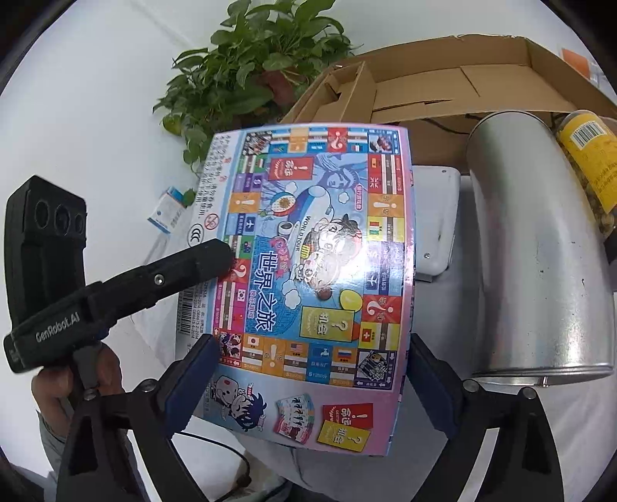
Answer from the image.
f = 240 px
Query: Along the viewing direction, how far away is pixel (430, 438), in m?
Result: ~0.102 m
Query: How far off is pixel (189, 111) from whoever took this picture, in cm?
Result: ~52.0 cm
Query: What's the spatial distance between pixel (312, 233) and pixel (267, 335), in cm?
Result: ~5.0 cm
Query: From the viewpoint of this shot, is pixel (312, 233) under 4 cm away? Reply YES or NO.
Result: NO
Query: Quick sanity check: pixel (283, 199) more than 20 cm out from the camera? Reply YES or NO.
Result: NO
